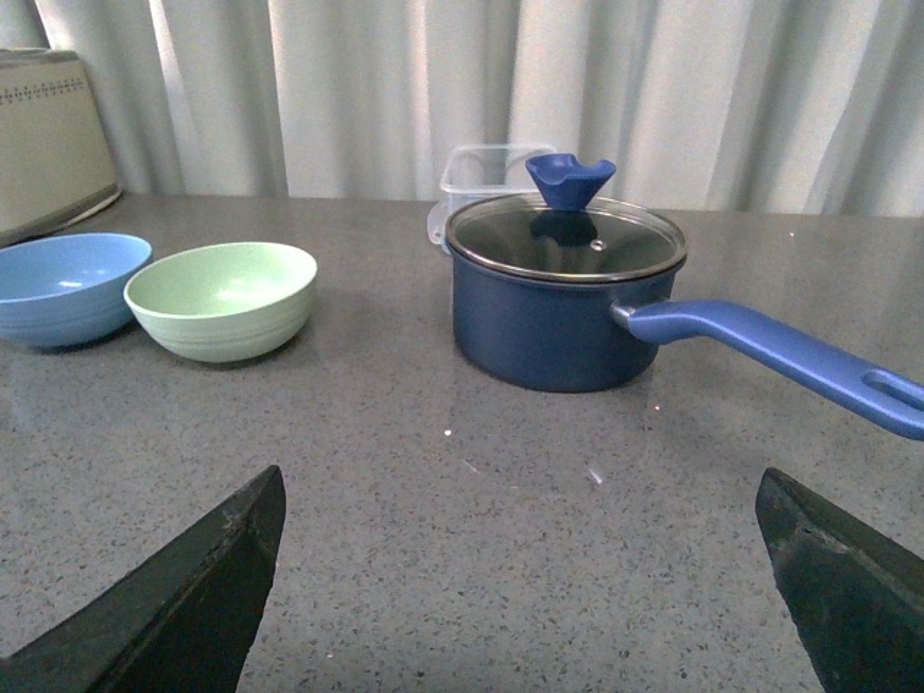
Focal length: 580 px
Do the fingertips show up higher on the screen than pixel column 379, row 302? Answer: no
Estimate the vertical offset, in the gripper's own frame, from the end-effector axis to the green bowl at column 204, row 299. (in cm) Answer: 12.6 cm down
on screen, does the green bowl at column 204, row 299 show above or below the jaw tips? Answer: above
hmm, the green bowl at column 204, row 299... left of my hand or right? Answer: left
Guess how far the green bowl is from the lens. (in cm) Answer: 46.8 cm
